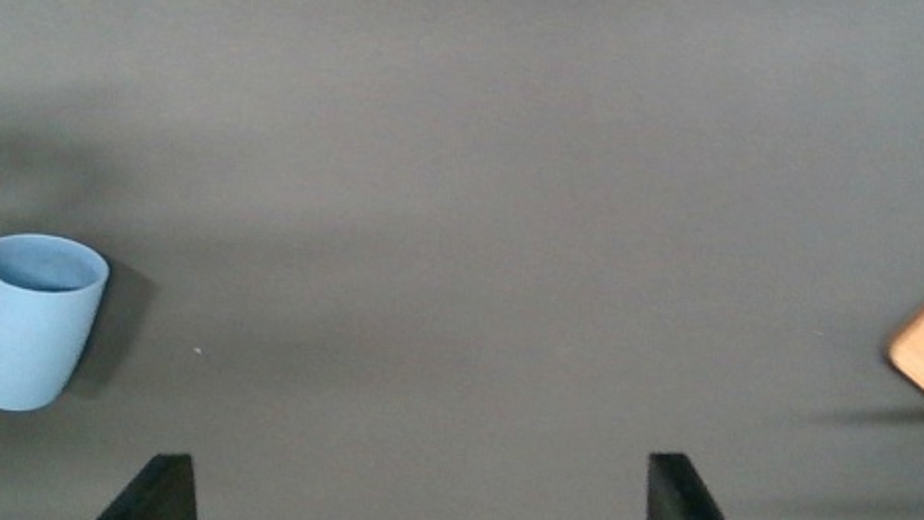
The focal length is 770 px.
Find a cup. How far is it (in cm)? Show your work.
Position in the image: (38, 283)
Opposite edges: (30, 409), (44, 236)
Size in the image = sqrt((44 - 30)^2 + (409 - 236)^2) = 174 px
Actual size: about 12.3 cm
Depth = focal length * actual size / size in the image = 770 * 12.3 / 174 = 54.4 cm
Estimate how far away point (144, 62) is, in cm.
52.2
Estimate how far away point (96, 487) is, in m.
0.60
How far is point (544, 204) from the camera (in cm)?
51.1
